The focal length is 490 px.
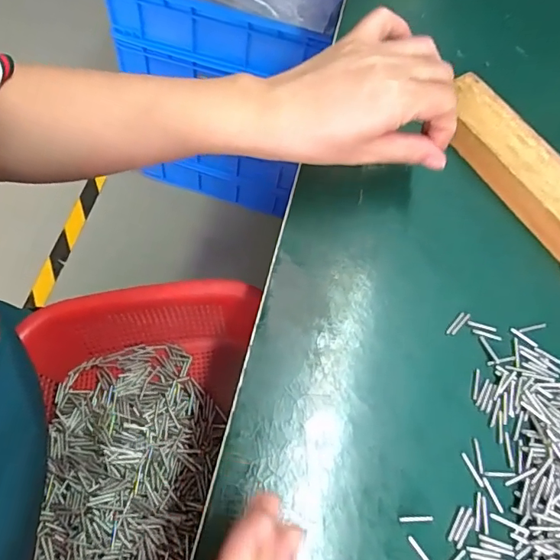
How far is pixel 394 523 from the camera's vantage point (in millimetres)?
263

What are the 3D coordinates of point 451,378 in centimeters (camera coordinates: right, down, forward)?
(9.6, 5.5, 29.7)

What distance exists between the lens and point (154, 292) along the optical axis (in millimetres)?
367

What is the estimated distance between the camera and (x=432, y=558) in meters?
0.26

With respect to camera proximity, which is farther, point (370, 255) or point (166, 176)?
point (166, 176)

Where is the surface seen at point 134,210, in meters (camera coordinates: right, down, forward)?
(-0.354, -0.170, 1.158)

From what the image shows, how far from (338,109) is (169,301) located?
0.19 m

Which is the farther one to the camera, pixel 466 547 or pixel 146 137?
pixel 146 137

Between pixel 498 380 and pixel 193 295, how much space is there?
0.677 feet

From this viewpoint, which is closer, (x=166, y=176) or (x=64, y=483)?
(x=64, y=483)

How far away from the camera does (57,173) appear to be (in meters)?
0.32

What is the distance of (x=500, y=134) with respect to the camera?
0.34m

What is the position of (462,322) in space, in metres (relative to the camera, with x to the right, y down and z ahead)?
(0.108, 0.024, 0.310)

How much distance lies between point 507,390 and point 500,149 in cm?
15.6

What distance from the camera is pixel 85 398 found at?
38.9 centimetres

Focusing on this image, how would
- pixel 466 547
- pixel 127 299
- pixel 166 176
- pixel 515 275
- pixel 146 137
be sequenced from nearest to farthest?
pixel 466 547
pixel 146 137
pixel 515 275
pixel 127 299
pixel 166 176

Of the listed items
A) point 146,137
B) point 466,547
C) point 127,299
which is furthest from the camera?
point 127,299

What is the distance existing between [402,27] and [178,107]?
0.14 metres

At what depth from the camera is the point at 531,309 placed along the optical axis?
1.052ft

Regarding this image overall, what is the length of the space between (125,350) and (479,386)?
26.6cm

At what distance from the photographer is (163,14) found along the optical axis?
0.74 meters

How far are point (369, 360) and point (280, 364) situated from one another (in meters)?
0.05

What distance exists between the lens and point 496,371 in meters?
0.30
